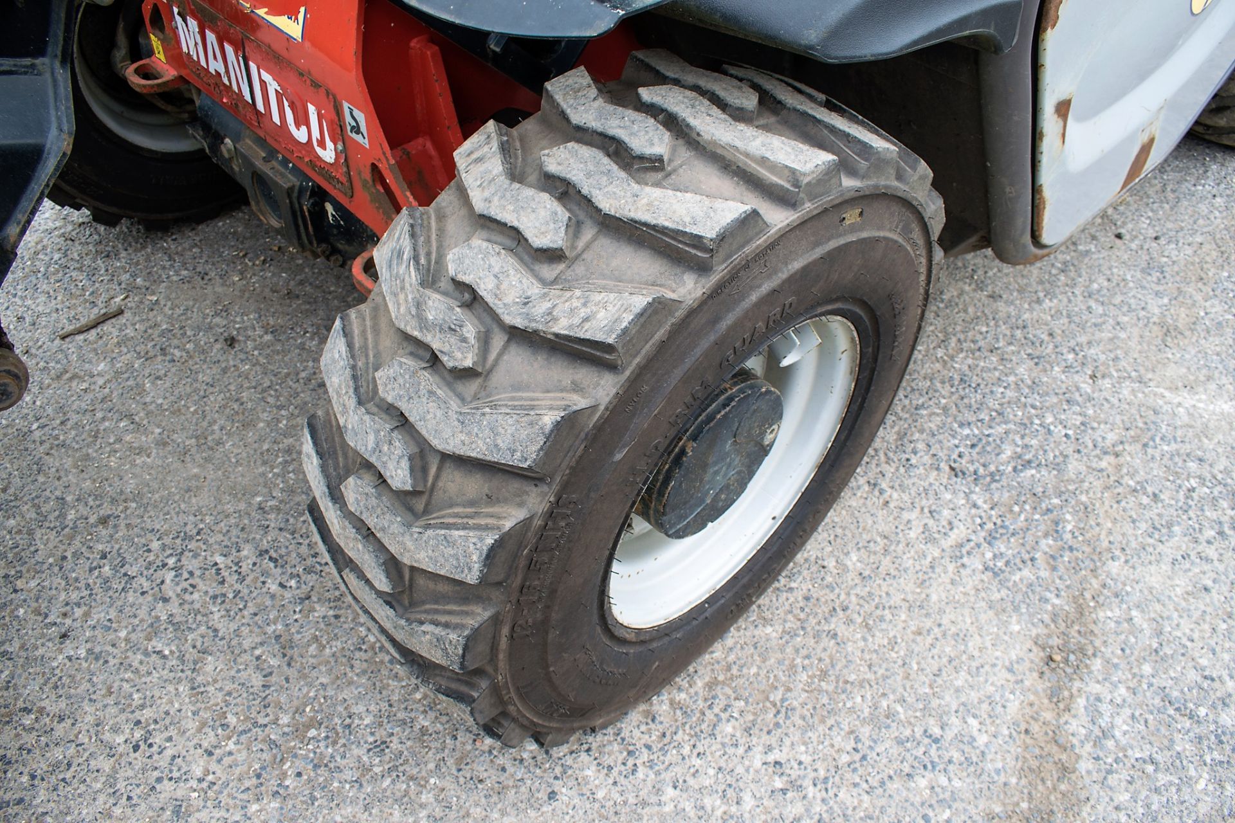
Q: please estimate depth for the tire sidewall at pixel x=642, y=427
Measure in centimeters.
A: Roughly 116.3 centimeters.
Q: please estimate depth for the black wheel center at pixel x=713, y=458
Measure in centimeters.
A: Roughly 136.4 centimeters.
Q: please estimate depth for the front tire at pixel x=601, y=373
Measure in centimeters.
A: Roughly 111.0 centimeters.
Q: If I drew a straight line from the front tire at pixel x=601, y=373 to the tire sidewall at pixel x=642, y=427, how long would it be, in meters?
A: Roughly 0.084 meters.
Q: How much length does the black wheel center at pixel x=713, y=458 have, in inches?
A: Roughly 8.5 inches.
